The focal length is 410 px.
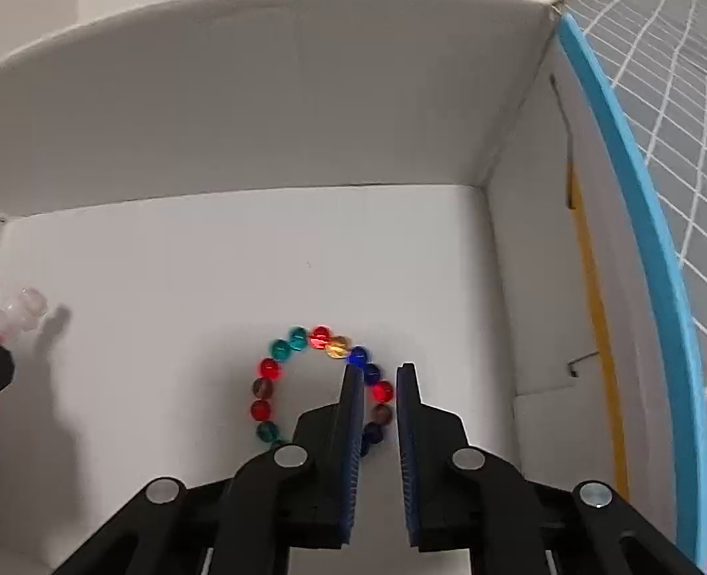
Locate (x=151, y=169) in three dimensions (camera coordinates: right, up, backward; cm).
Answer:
(-10.7, 6.0, -19.1)

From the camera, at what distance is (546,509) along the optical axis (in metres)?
0.06

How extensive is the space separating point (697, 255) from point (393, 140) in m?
0.22

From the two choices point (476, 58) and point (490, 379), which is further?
point (490, 379)

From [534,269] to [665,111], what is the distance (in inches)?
10.77

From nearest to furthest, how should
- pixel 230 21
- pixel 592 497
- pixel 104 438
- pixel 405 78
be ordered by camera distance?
pixel 592 497 → pixel 230 21 → pixel 405 78 → pixel 104 438

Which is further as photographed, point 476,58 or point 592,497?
point 476,58

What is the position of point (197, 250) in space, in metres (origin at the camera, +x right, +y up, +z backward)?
(-0.082, 0.019, -0.205)

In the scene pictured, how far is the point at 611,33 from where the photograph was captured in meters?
0.31

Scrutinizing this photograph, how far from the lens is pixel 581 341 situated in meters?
0.12

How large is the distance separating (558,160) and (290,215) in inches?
5.29

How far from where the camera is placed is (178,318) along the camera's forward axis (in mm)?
193

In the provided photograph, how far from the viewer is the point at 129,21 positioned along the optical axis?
4.27 inches

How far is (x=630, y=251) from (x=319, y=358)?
135 mm

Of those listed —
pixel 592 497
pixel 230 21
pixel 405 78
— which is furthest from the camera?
pixel 405 78

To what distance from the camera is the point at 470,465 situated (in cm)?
7.2

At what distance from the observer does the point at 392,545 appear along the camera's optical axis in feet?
0.51

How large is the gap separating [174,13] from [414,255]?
0.502 ft

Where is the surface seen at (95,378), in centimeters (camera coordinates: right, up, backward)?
(-13.5, -4.8, -18.2)

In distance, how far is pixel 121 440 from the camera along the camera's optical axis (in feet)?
0.56

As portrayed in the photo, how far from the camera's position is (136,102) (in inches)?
5.76

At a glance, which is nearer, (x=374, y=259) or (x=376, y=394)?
(x=376, y=394)

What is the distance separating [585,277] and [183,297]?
0.18 meters
